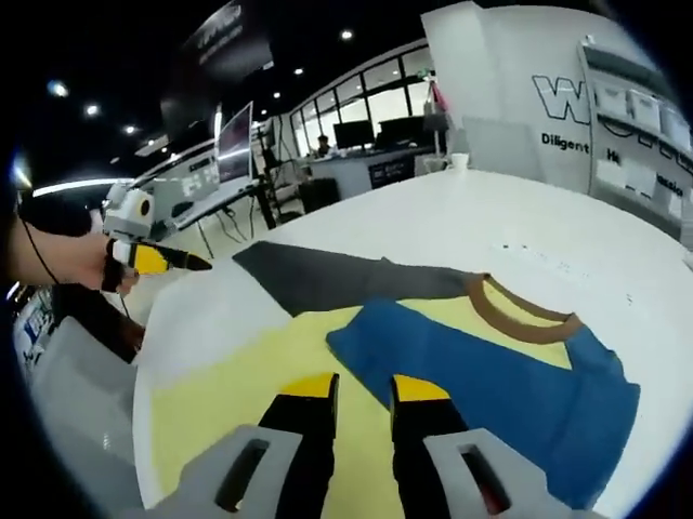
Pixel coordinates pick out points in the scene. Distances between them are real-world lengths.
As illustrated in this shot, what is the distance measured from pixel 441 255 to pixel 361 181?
1990mm

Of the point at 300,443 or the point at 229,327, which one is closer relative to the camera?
the point at 300,443

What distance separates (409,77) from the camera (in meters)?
2.576

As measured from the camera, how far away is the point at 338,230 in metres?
0.457

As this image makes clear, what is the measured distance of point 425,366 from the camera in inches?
6.77

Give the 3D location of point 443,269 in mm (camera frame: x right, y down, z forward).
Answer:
(106, -2, 278)

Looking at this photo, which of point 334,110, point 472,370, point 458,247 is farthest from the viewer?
point 334,110

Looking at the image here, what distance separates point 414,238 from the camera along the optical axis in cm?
37.1

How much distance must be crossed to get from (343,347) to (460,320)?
4.52 inches

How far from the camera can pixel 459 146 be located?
1.907 metres

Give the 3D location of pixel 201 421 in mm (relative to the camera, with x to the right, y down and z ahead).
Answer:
(-154, 147, 147)

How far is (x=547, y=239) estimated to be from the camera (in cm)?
29.4

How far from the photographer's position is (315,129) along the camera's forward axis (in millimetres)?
4891

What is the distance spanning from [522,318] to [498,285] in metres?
0.056

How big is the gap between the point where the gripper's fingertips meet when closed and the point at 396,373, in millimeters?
55

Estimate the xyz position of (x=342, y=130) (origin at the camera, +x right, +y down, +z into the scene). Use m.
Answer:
(-0.204, -1.683, 2.362)

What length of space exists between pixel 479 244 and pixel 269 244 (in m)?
0.410

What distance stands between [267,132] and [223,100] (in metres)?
2.690

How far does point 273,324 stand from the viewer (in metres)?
0.255

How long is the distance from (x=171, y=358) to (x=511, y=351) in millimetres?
403

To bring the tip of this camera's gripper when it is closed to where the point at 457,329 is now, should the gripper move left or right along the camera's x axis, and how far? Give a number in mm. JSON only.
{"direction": "right", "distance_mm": 80}

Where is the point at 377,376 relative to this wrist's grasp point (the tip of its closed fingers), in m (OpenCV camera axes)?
(0.003, 0.031, 0.046)

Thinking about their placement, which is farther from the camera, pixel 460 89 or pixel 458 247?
pixel 460 89

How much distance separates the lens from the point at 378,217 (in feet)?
1.569

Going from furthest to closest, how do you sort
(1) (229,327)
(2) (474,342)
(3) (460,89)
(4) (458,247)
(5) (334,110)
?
1. (5) (334,110)
2. (3) (460,89)
3. (4) (458,247)
4. (1) (229,327)
5. (2) (474,342)

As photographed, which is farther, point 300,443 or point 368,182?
point 368,182

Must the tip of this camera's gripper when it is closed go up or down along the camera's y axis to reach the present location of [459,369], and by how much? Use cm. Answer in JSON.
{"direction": "down", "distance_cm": 2.4}
